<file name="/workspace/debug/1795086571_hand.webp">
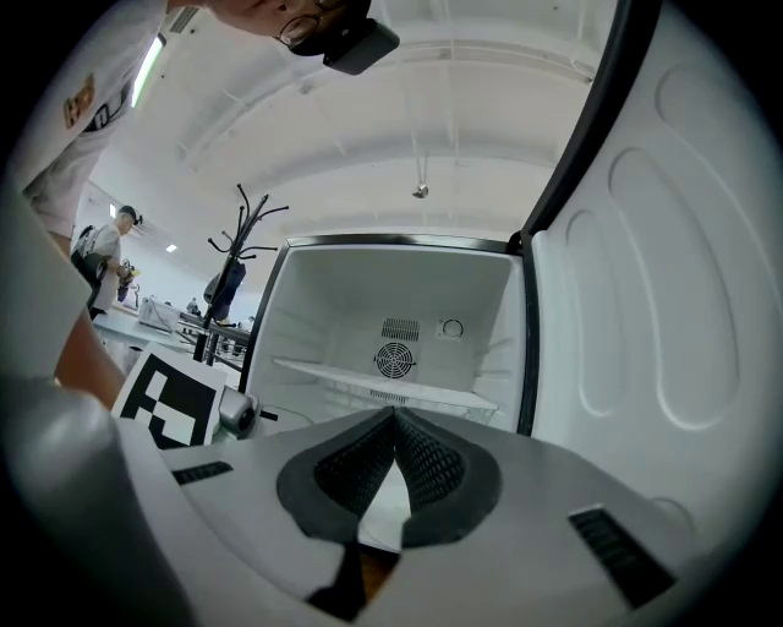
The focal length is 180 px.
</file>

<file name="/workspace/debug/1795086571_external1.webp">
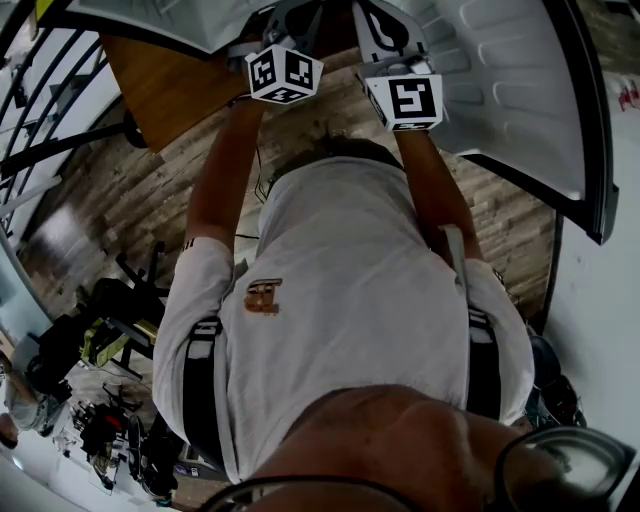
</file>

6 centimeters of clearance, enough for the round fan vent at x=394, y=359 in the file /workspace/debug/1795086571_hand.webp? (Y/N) N
